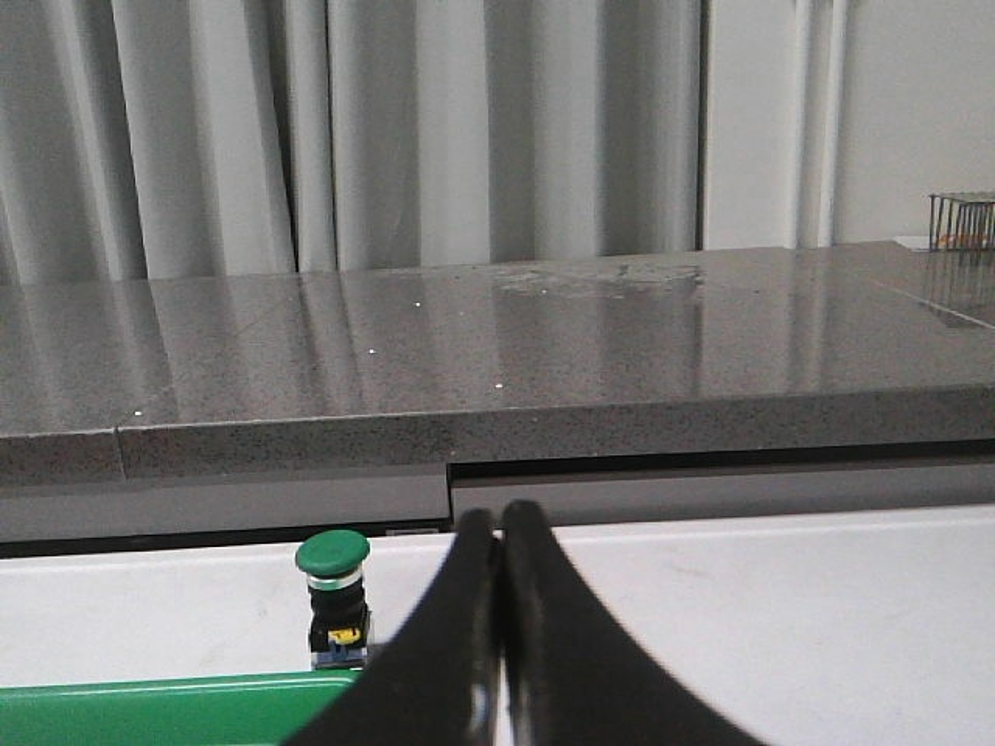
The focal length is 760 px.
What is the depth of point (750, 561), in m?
0.509
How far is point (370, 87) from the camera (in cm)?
106.6
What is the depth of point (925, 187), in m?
1.101
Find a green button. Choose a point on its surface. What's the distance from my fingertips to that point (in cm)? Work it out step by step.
Where the fingertips would meet: at (512, 565), depth ≈ 11.7 cm
Green button: at (333, 552), depth ≈ 40.2 cm
Forward = object depth − fingertip depth = 40.2 − 11.7 = 28.5 cm
Right of the fingertips ≈ -8.6 cm
Down from the fingertips ≈ 7.1 cm
Distance = √(forward² + right² + down²) = √(28.5² + (-8.6)² + 7.1²) = 30.6 cm
